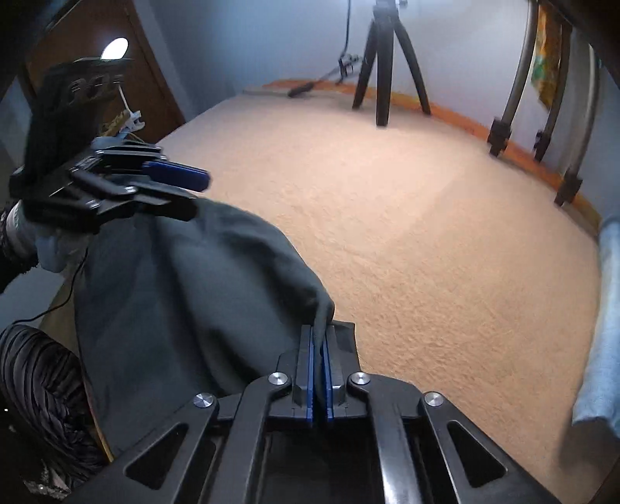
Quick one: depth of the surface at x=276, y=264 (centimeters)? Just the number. 15.6
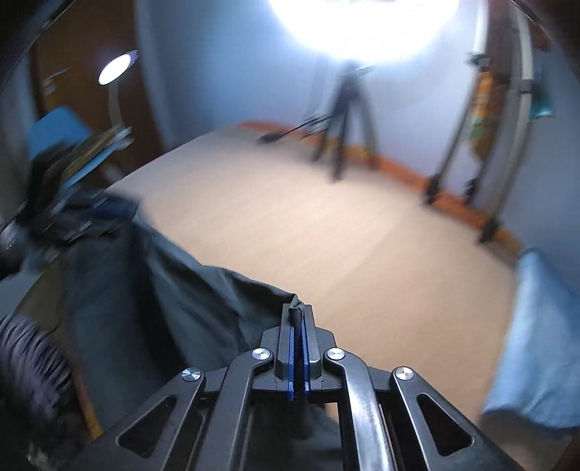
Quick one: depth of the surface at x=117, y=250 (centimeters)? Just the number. 23.2
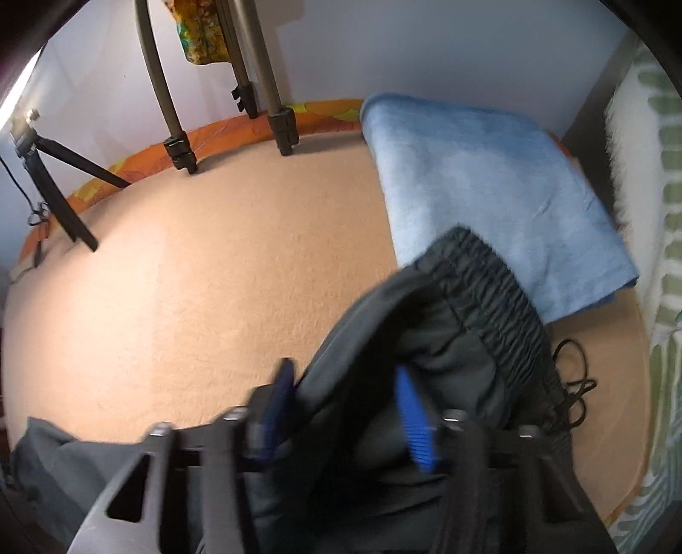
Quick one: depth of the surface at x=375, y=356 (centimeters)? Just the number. 11.4
